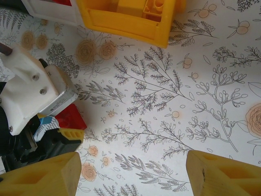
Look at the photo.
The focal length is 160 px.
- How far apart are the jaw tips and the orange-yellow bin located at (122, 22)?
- 15.8 cm
